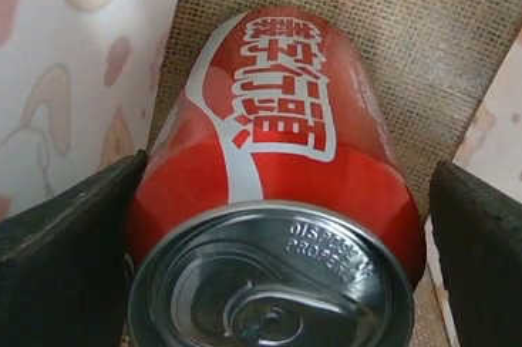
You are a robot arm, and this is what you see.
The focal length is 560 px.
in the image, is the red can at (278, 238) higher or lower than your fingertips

lower

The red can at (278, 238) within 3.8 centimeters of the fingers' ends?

nope

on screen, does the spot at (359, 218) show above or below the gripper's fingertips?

below

